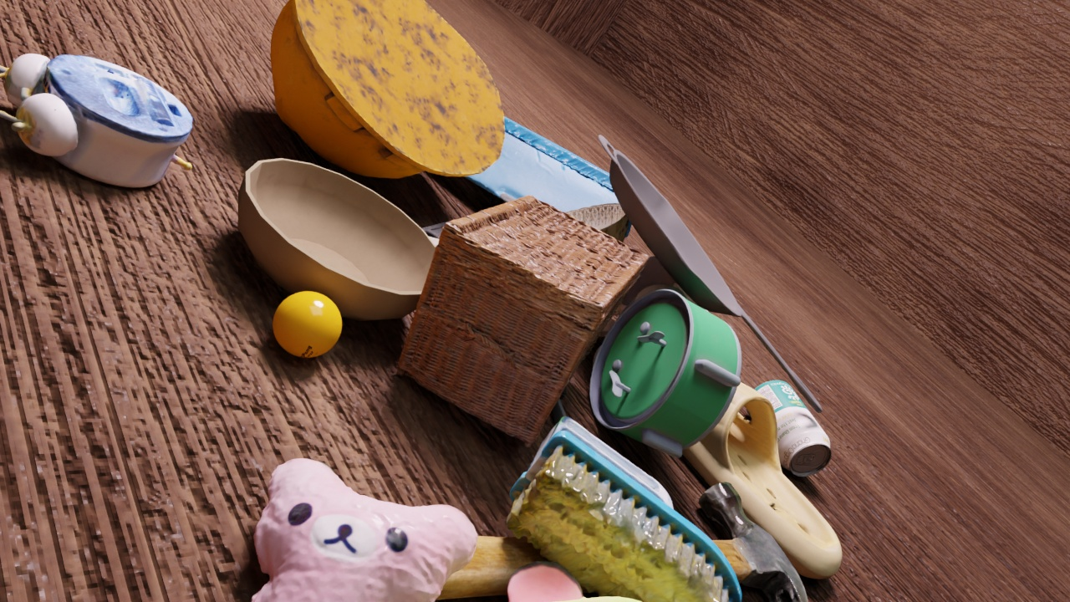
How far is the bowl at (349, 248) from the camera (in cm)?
54.4
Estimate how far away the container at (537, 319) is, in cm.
56.5
